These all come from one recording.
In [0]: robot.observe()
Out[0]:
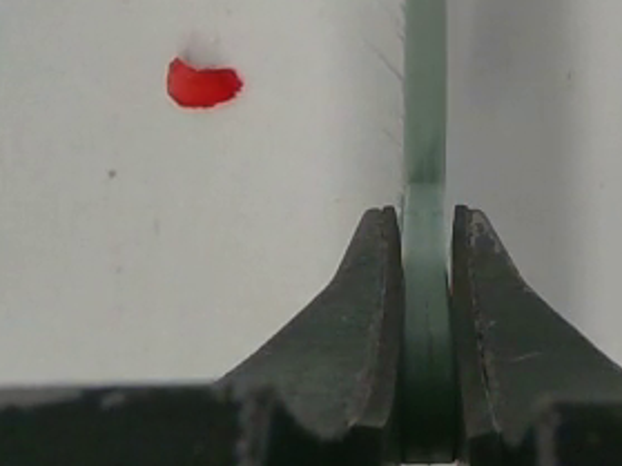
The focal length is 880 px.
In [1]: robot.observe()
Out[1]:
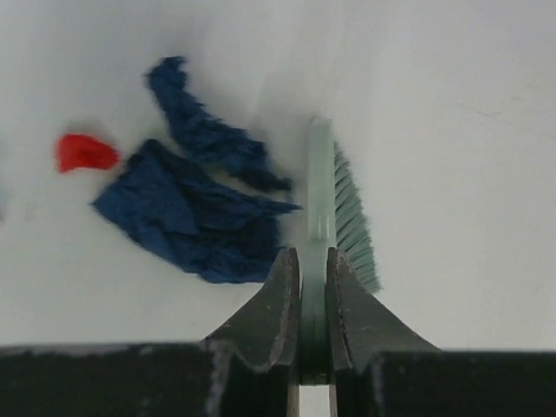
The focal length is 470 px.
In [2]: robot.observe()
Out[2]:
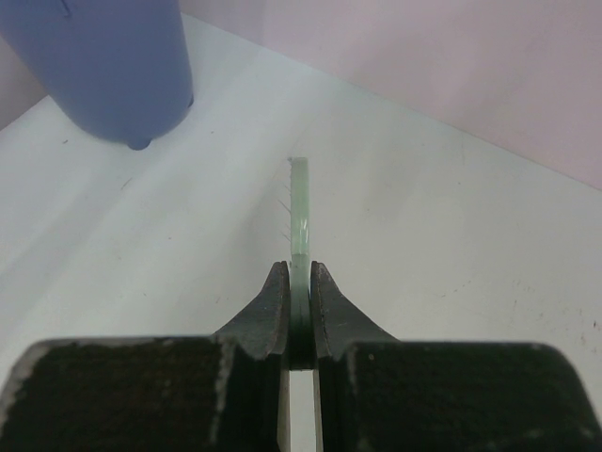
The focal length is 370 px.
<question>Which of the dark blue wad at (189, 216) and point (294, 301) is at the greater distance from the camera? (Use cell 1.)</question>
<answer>The dark blue wad at (189, 216) is the more distant one.</answer>
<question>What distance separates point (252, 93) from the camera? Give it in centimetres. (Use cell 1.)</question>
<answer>Roughly 29.3 cm from the viewpoint.</answer>
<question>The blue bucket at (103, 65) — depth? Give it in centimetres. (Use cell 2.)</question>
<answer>I'd estimate 44.5 cm.</answer>
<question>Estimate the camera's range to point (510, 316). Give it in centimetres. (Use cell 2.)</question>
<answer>Close to 48.7 cm.</answer>
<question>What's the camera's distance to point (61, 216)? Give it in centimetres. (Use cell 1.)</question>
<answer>28.3 cm, roughly.</answer>
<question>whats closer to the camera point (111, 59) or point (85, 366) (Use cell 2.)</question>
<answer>That would be point (85, 366).</answer>
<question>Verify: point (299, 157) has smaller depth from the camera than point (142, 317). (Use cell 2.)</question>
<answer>Nope</answer>
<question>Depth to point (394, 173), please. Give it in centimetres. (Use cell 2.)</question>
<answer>Close to 58.7 cm.</answer>
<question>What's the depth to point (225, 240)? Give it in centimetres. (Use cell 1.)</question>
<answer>28.2 cm or so.</answer>
